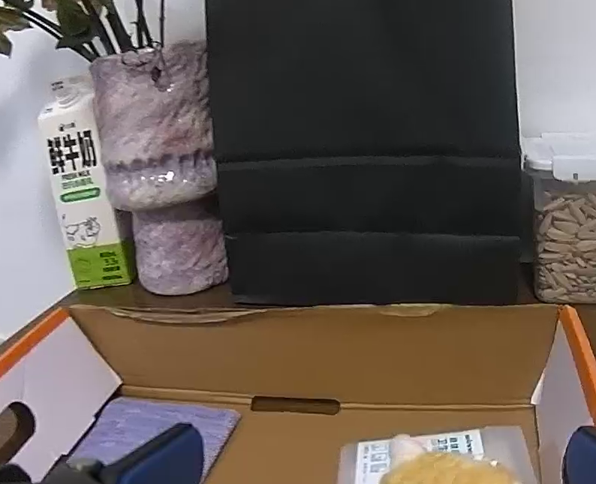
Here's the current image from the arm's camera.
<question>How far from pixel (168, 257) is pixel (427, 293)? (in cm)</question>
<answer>25.5 cm</answer>
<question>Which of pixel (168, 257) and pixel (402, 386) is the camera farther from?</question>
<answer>Pixel (168, 257)</answer>
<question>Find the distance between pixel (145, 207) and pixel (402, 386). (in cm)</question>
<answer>30.5 cm</answer>
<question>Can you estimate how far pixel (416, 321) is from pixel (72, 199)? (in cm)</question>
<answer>42.9 cm</answer>
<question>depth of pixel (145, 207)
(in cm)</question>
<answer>51.3 cm</answer>
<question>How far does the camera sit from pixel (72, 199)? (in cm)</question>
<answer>58.0 cm</answer>
